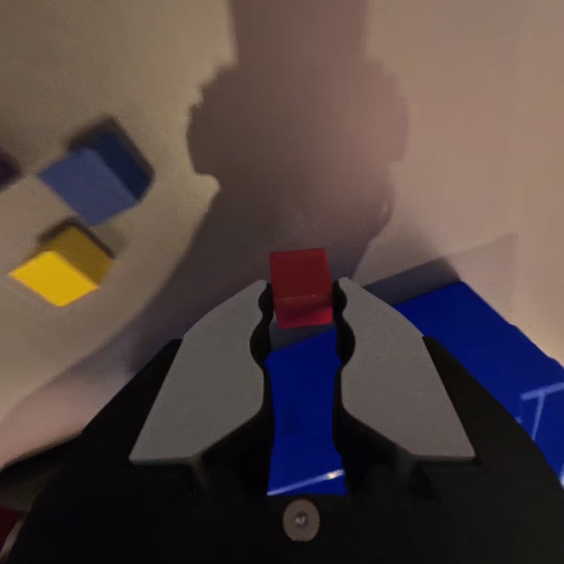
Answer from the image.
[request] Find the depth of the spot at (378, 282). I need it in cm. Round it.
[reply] 20 cm
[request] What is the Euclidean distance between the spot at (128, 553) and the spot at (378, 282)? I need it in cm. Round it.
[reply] 19 cm
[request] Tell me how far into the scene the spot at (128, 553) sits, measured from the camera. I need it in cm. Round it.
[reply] 5 cm
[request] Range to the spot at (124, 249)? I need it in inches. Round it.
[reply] 7 in
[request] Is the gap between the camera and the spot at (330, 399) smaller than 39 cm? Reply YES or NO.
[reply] YES
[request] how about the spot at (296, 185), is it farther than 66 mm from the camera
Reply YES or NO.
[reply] YES
